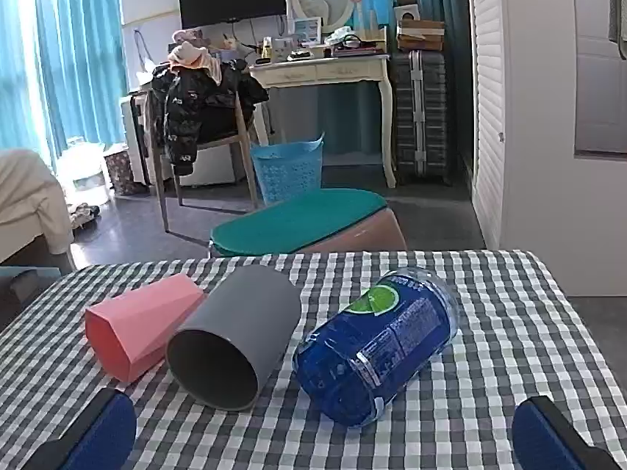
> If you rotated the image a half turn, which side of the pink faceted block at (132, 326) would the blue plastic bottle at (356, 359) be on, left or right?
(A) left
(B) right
A
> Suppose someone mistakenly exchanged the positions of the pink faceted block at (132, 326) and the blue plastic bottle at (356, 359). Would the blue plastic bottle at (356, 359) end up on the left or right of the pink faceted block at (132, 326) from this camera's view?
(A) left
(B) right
A
